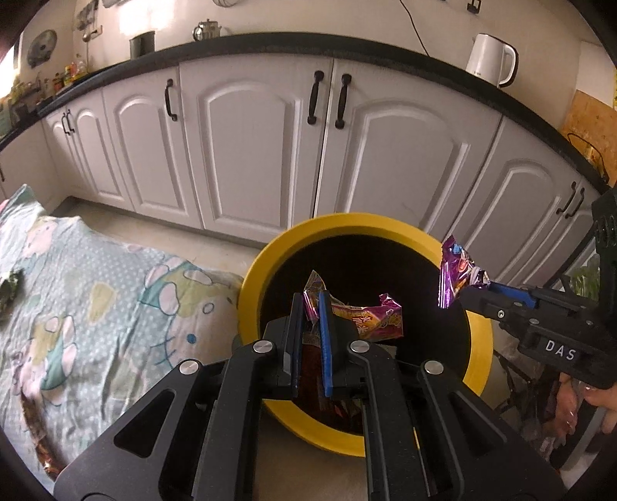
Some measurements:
- Looking at this photo, what's the depth of the point at (359, 59) (m)? Round it. Just the number.
= 0.35
- How much greater is the camera distance to the point at (289, 188) than to the point at (456, 142) (m)? Round it. Just the number.
= 0.20
- Check if the point at (400, 88) is closer to camera than the point at (316, 290). True or false?
= False
- From the camera, how far is the point at (350, 185) (m)? Round it. Just the number.
= 0.58
